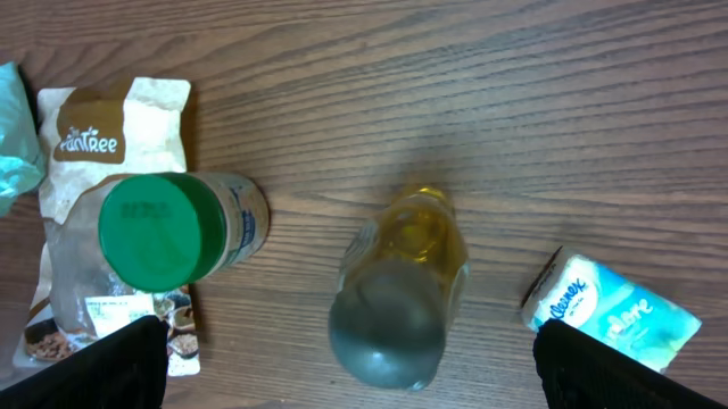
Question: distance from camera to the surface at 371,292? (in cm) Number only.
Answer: 9

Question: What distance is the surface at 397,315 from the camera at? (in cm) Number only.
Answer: 9

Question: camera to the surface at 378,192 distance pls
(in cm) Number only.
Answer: 26

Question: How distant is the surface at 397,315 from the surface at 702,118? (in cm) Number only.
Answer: 24

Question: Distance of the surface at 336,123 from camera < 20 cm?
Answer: Nope.

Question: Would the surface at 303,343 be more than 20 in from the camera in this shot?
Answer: Nope.

